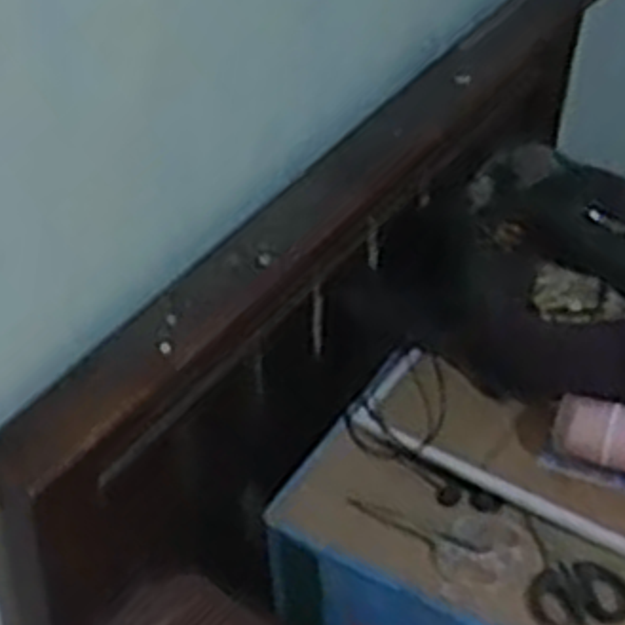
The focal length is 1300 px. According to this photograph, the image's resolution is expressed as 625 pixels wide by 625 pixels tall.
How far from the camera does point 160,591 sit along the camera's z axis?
3.474 feet

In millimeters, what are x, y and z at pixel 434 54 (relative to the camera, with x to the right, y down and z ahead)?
(109, -234, 1190)

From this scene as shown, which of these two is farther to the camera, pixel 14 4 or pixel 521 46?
pixel 521 46

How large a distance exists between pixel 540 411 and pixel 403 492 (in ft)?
0.447

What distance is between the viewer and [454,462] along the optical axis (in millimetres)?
1060

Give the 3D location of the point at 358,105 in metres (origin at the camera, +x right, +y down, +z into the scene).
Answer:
(0.039, -0.183, 1.156)

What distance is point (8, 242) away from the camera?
88.5 centimetres

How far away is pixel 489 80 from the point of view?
135.0cm

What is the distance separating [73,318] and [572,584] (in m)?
0.409

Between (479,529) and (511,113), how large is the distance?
562mm

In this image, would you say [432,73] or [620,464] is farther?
[432,73]

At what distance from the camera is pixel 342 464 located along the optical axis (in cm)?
106.0

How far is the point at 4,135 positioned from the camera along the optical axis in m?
0.830

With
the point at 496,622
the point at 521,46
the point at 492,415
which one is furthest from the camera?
the point at 521,46

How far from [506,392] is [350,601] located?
0.747 ft

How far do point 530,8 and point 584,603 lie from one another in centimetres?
65.0

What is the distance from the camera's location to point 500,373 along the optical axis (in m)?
1.150

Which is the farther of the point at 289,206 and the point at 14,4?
the point at 289,206

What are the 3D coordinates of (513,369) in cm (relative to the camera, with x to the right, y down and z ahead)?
(17.0, 4.8, 114.2)

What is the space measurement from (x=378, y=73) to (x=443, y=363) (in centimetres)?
26.6

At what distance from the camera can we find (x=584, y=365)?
1.118 metres

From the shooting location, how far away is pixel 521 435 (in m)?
1.078

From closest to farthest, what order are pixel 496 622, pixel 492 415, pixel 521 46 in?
pixel 496 622 < pixel 492 415 < pixel 521 46
